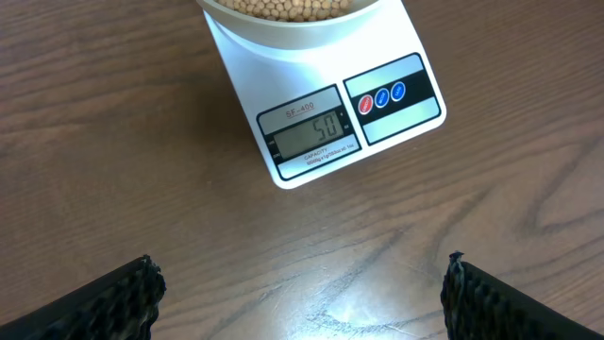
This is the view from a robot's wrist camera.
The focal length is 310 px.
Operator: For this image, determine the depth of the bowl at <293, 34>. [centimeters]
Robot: 16.4cm
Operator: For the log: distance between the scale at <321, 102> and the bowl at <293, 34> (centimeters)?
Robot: 7.7cm
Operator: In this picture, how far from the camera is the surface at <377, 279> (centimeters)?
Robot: 24.4cm
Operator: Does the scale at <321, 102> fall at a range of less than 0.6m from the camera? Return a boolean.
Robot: true
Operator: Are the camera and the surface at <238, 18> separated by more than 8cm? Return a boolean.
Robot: true
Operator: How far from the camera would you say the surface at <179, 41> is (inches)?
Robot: 10.0in
